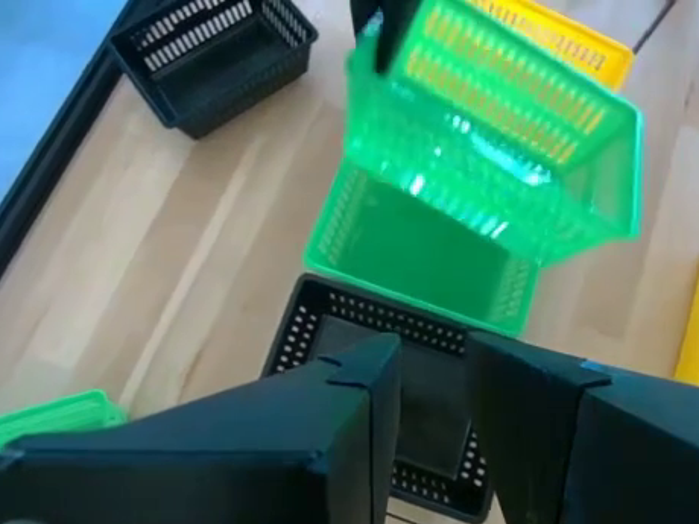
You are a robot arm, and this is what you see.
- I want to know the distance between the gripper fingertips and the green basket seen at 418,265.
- 32.5 cm.
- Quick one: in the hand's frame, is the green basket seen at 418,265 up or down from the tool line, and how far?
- 8.2 cm down.
